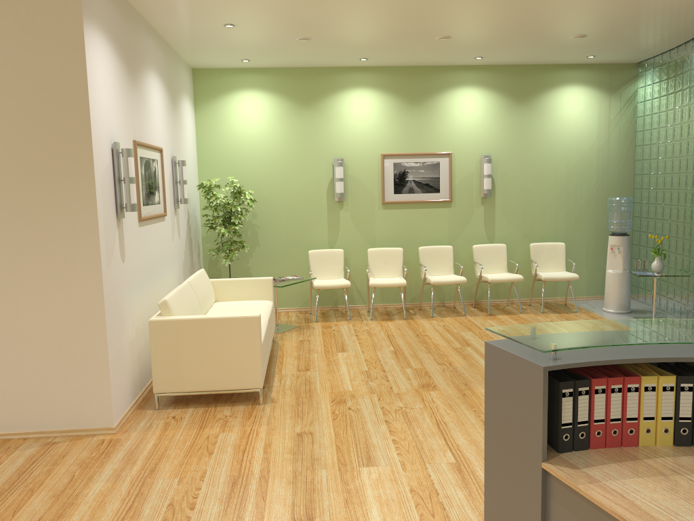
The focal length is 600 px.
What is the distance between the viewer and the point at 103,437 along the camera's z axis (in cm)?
432

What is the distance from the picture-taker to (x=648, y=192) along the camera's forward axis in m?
8.24

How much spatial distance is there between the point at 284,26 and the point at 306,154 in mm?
2410

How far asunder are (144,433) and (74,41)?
277 centimetres

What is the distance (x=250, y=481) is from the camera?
11.8ft

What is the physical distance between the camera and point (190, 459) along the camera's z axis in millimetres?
3928

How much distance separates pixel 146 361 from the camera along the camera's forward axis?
529 cm

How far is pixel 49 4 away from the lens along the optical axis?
13.1 feet

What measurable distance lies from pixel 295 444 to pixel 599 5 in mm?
4759

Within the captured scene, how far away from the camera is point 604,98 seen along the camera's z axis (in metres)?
8.47

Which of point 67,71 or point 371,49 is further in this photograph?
point 371,49

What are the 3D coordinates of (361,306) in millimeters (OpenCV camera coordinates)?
(208, 653, 8575)

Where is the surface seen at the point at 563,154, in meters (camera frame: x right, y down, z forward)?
(3.07, -1.50, 8.52)

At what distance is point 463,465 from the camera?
376 cm

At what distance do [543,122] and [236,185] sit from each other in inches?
172

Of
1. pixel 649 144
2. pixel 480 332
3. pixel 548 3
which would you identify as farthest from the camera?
pixel 649 144

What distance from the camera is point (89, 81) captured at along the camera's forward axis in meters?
4.12

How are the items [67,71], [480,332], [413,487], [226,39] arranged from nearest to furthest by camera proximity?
[413,487] < [67,71] < [226,39] < [480,332]

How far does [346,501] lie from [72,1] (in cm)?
364

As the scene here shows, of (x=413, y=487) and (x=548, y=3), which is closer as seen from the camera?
(x=413, y=487)

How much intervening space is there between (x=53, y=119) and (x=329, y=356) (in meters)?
3.41

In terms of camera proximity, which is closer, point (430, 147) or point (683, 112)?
point (683, 112)

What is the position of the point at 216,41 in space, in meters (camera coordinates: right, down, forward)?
(-1.43, -2.40, 6.60)
